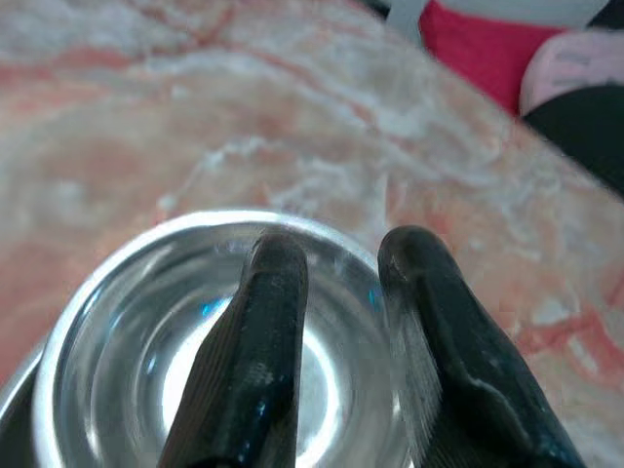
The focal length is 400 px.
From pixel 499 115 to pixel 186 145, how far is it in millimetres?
358

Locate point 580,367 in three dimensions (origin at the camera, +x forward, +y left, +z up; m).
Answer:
(0.241, -0.161, -0.081)

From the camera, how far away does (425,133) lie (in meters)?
0.398

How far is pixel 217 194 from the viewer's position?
0.281 metres

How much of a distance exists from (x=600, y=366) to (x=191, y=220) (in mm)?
256

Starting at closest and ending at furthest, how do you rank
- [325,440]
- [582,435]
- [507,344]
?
[507,344] < [325,440] < [582,435]

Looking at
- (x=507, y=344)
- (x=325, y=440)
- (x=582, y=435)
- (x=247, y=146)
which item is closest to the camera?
(x=507, y=344)

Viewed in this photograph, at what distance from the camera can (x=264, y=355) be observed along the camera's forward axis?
0.191ft

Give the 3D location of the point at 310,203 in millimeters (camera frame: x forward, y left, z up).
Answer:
(292, 4, 23)

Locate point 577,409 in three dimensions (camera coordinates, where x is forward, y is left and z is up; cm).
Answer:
(22.1, -14.6, -9.8)

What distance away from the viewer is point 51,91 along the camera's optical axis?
0.332m

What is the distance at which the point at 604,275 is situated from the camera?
0.304m

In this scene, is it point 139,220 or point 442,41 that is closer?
point 139,220

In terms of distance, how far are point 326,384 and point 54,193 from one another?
21.1 centimetres

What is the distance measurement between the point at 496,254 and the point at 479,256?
1.7 cm

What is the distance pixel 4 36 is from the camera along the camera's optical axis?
0.379 m

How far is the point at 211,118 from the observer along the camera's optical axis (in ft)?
1.130

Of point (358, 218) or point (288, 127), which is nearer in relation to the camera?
point (358, 218)

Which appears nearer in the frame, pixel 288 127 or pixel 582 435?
pixel 582 435

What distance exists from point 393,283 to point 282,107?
32.1 cm

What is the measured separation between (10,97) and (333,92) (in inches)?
11.31

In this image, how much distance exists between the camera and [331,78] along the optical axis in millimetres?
441

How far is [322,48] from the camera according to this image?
495mm
